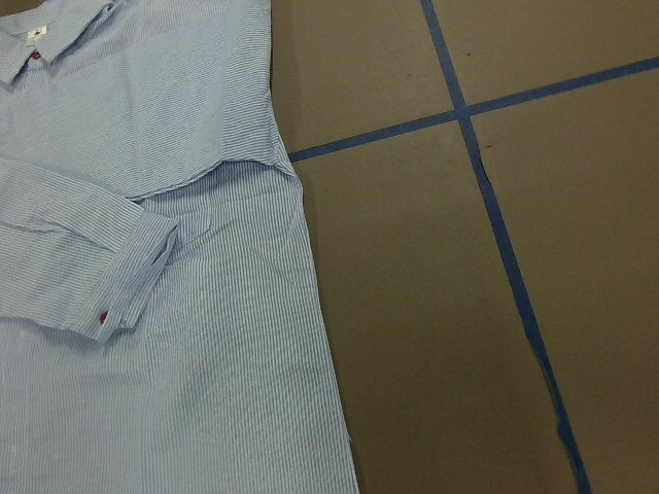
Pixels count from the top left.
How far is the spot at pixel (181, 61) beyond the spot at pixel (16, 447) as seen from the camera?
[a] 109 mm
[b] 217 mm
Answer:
a
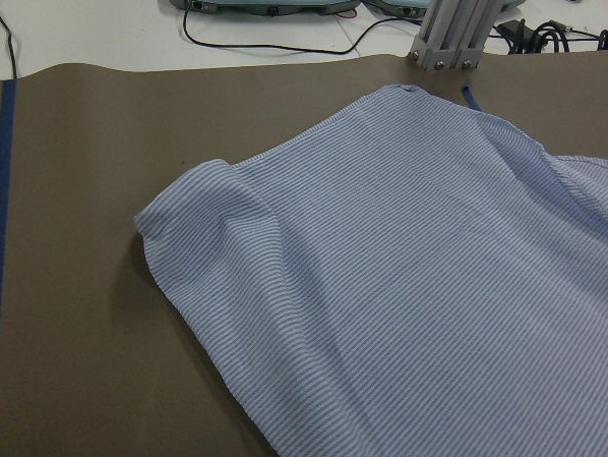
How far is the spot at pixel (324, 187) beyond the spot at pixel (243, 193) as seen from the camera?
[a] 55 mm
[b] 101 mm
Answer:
a
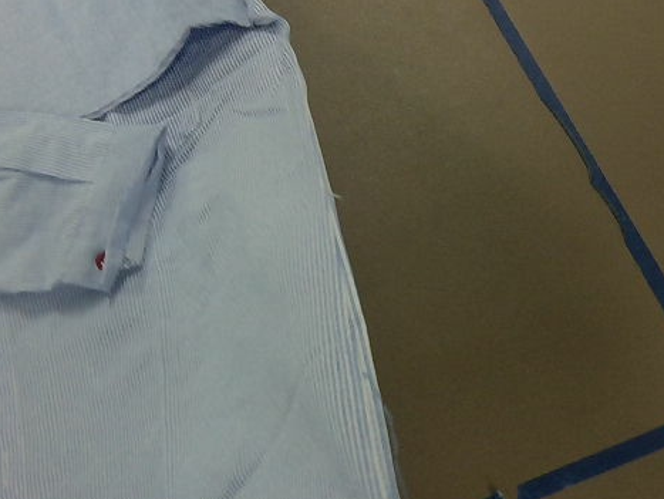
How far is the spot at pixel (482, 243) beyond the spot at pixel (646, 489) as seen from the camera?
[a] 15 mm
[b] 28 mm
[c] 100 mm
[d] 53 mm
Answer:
d
